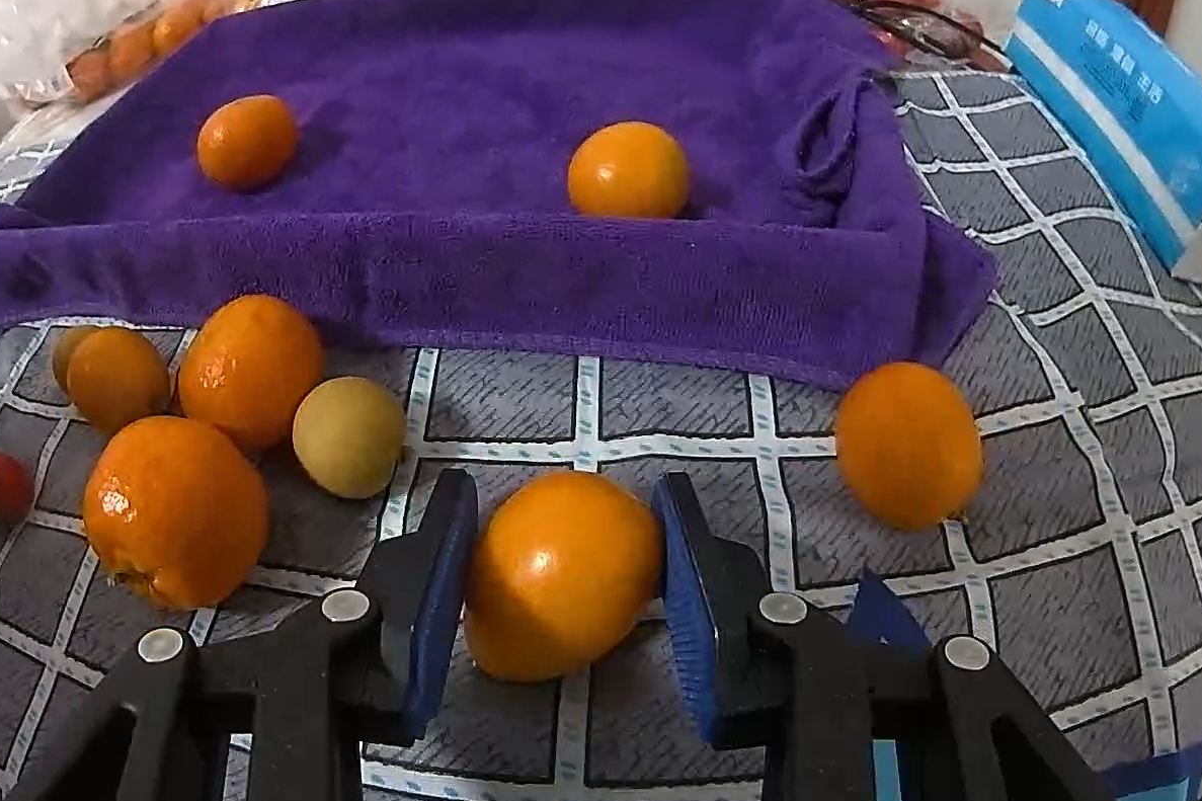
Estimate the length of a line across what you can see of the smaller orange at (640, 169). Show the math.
Real span ≈ 3.4 cm
Edges: (568, 167), (689, 171)
Span in the image = √((689 − 568)² + (171 − 167)²) = 121 px
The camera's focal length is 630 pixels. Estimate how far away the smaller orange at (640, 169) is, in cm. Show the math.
Distance from the camera = focal length × real span ÷ span in the image = 630 × 3.4 ÷ 121 = 17.7 cm
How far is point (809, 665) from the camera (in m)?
0.065
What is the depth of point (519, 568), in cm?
9.6
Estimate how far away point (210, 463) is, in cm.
10.7
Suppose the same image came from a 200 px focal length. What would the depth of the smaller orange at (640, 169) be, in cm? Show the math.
Distance from the camera = focal length × real span ÷ span in the image = 200 × 3.4 ÷ 121 = 5.6 cm
